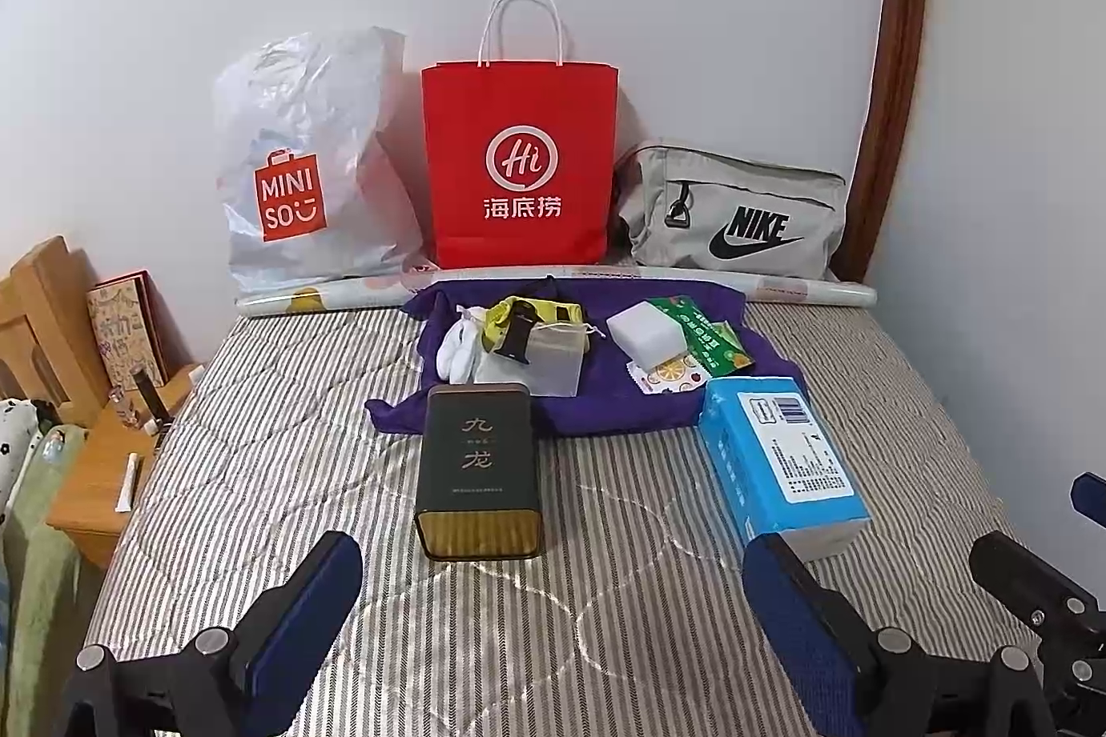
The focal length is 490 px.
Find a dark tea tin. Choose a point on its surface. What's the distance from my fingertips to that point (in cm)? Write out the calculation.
Where the fingertips would meet: pixel (551, 528), depth ~ 13.1 cm
Dark tea tin: pixel (480, 468), depth ~ 31.5 cm
Forward = object depth - fingertip depth = 31.5 - 13.1 = 18.4 cm
Right of the fingertips ~ -4.6 cm
Down from the fingertips ~ 0.9 cm
Total distance = sqrt(forward**2 + right**2 + down**2) = sqrt(18.4**2 + (-4.6)**2 + 0.9**2) = 19.0 cm
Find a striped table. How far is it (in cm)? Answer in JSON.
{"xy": [480, 644], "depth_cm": 28.6}
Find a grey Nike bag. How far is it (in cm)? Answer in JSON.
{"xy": [738, 214], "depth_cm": 57.9}
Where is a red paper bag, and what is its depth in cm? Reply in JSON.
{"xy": [521, 157], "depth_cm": 53.3}
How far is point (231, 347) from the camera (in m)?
0.50
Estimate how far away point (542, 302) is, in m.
0.51
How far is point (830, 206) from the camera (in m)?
0.59
